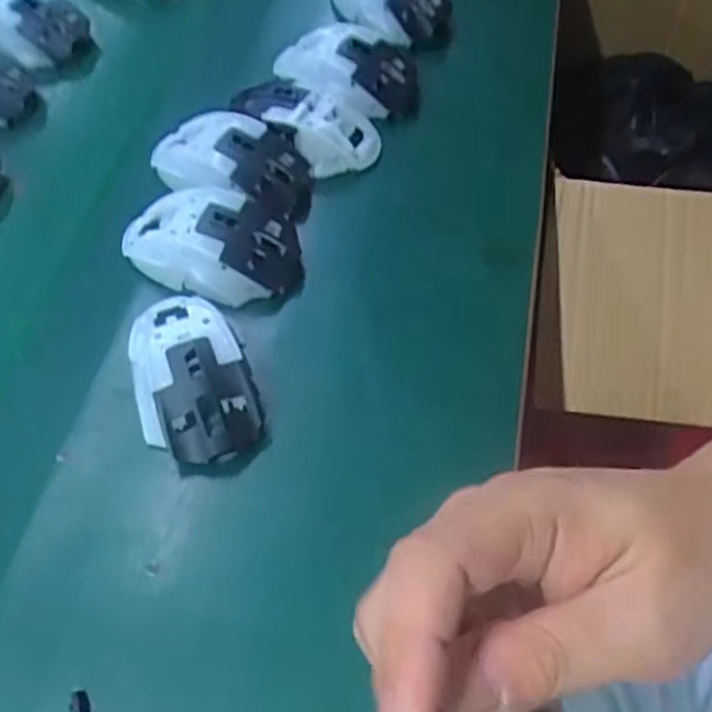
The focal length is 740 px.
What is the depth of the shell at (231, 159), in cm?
53.7
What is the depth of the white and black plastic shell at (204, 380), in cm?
43.0
